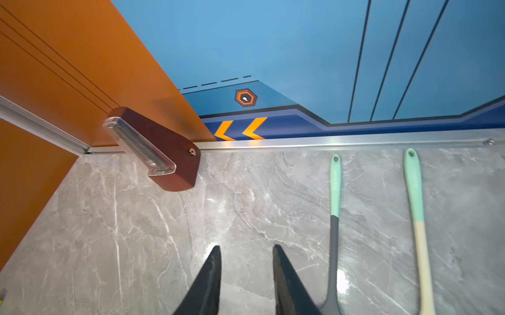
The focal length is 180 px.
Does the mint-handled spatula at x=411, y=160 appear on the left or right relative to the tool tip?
For the mint-handled spatula at x=411, y=160, it's right.
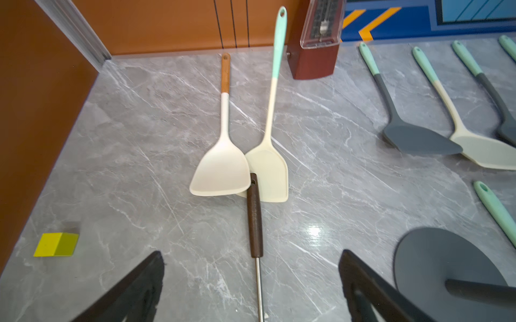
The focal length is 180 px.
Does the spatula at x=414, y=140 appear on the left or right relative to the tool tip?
For the spatula at x=414, y=140, it's right.
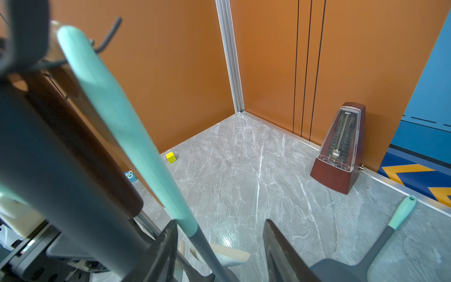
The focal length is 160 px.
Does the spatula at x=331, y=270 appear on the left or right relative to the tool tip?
For the spatula at x=331, y=270, it's right.
